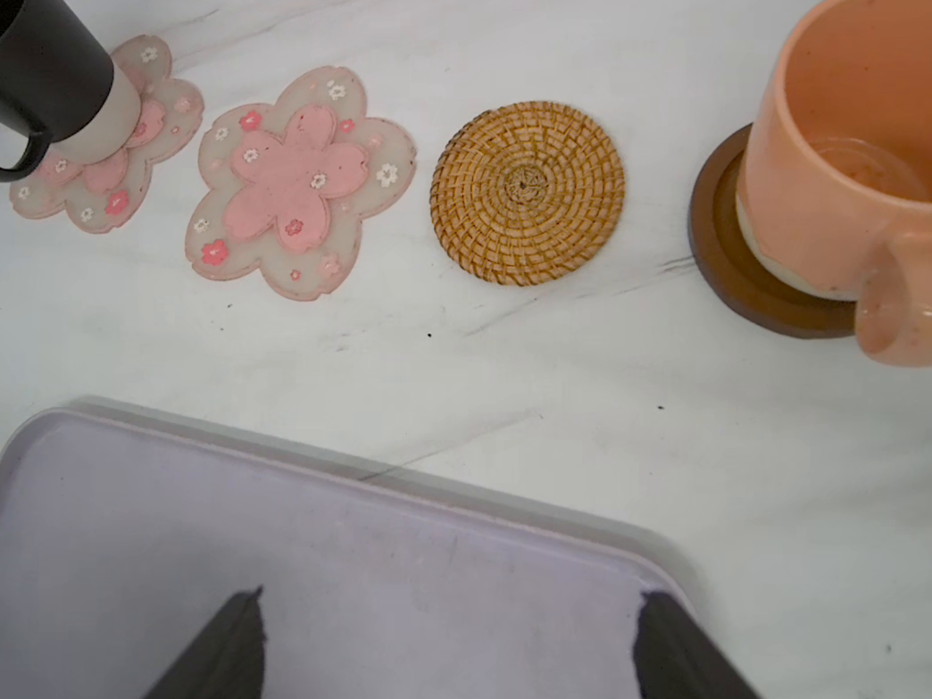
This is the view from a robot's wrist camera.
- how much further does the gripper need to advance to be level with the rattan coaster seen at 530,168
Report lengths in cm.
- 26.8 cm.
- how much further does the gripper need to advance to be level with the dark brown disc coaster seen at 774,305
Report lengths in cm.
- 18.3 cm.
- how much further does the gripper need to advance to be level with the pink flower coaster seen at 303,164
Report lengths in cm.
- 31.1 cm.
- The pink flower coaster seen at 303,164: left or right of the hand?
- Left.
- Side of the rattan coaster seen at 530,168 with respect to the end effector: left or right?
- Right.
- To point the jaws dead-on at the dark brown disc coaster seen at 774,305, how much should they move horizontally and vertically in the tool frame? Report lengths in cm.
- Right by 14.8 cm; down by 3.8 cm.
